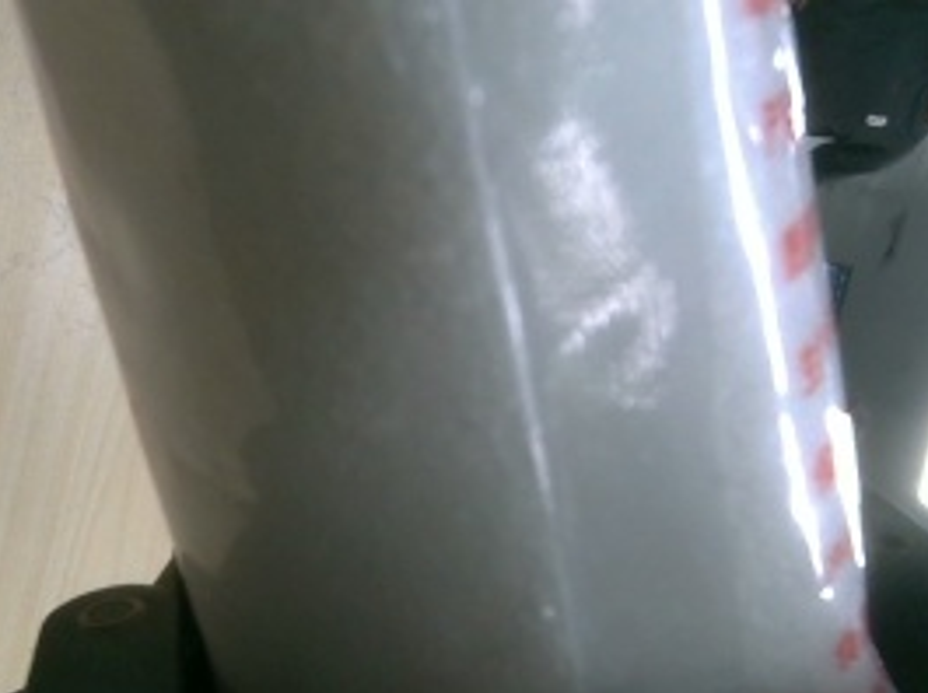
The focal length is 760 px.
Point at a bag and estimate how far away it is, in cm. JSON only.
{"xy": [481, 383], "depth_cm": 6.0}
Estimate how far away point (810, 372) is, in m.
0.065
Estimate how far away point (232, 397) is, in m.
0.062
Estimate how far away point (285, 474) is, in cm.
6.3
